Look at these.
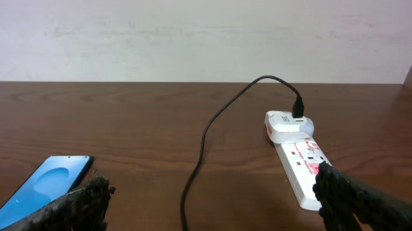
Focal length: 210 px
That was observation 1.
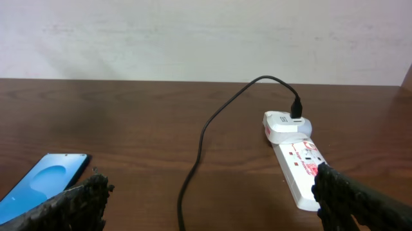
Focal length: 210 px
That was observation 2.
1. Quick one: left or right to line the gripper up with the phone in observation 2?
left
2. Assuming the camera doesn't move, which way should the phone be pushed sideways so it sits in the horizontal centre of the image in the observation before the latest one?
right
